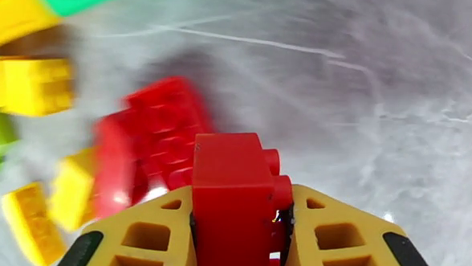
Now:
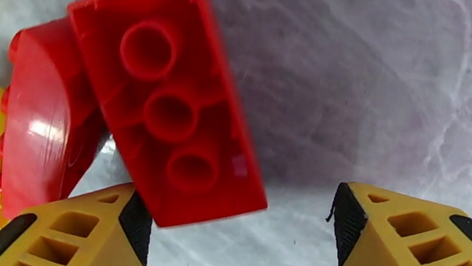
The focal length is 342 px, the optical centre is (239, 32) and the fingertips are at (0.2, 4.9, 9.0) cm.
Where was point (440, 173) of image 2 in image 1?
[379, 193]
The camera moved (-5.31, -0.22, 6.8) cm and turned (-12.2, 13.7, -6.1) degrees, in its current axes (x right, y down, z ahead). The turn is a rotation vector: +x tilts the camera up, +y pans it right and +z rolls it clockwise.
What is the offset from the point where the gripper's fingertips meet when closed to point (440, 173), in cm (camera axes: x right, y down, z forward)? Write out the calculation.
Same point in image 1: (379, 193)
Lens distortion: too large to triangulate
Estimated depth ≈ 10.6 cm
Right of the camera ≈ 7.9 cm
Down from the camera ≈ 5.6 cm
From the fingertips = (right, down, depth) − fingertips = (7.9, 5.6, 10.6) − (0.2, 4.9, 9.0) = (7.7, 0.7, 1.6) cm
Would the fingertips close on that exact spot? no
